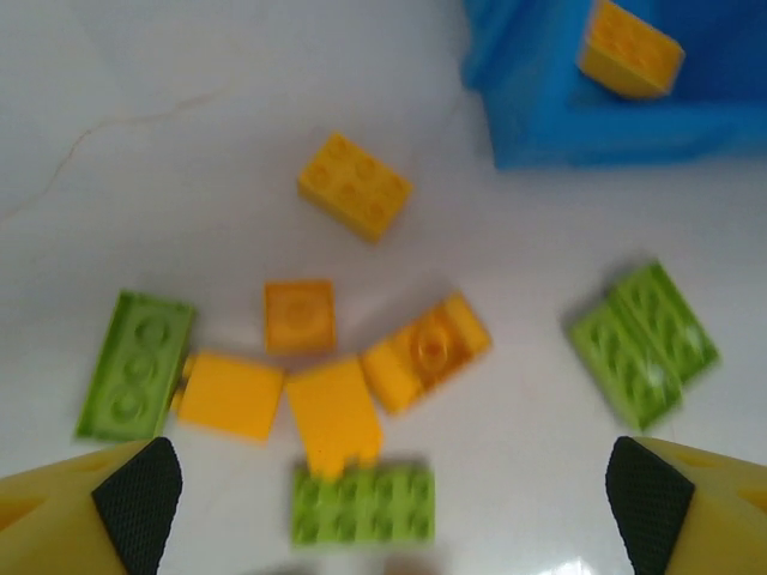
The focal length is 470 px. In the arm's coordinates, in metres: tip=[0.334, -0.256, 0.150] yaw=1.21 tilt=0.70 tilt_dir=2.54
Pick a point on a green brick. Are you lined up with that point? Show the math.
Green brick: at (362, 504)
Where the gripper would land, going straight down: (342, 430)
Error right in the image ≈ 0.011 m
Error up in the image ≈ -0.033 m
Image right, in the arm's axes = (cos(yaw), sin(yaw)) = (cos(1.21), sin(1.21)) = (0.353, 0.936)
Image up, in the arm's axes = (-sin(yaw), cos(yaw)) = (-0.936, 0.353)
Move = error right × image right + error up × image up = 0.011 × (0.353, 0.936) + (-0.033) × (-0.936, 0.353) = (0.035, -0.001) m
Goal = tip + move = (0.334, -0.256) + (0.035, -0.001) = (0.369, -0.257) m
Length of the move = √(0.035² + (-0.001)²) = 0.035 m
Lined up (within 0.02 m)? 0.035 ≥ 0.02, so no
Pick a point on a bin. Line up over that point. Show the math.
Bin: at (599, 120)
Where the gripper would land, going straight down: (342, 430)
Error right in the image ≈ 0.111 m
Error up in the image ≈ 0.133 m
Image right, in the arm's axes = (cos(yaw), sin(yaw)) = (cos(1.21), sin(1.21)) = (0.353, 0.936)
Image up, in the arm's axes = (-sin(yaw), cos(yaw)) = (-0.936, 0.353)
Move = error right × image right + error up × image up = 0.111 × (0.353, 0.936) + 0.133 × (-0.936, 0.353) = (-0.085, 0.151) m
Goal = tip + move = (0.334, -0.256) + (-0.085, 0.151) = (0.249, -0.105) m
Length of the move = √((-0.085)² + 0.151²) = 0.173 m
Lined up before moving (within 0.02 m)? 0.173 ≥ 0.02, so no
